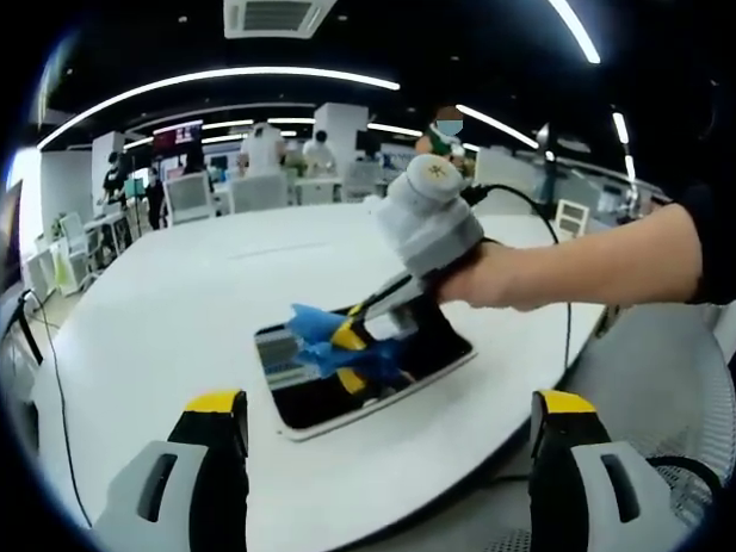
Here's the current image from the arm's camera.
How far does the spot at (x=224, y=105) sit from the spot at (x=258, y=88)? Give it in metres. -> The distance is about 0.923 metres.
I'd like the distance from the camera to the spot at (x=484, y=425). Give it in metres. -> 0.186 metres from the camera.
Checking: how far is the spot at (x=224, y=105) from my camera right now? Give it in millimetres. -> Roughly 4055 millimetres from the viewpoint.
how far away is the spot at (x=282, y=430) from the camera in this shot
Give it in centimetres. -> 17.9 centimetres from the camera.
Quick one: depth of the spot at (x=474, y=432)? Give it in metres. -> Close to 0.181 metres.
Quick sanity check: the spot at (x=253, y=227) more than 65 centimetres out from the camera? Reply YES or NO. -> YES
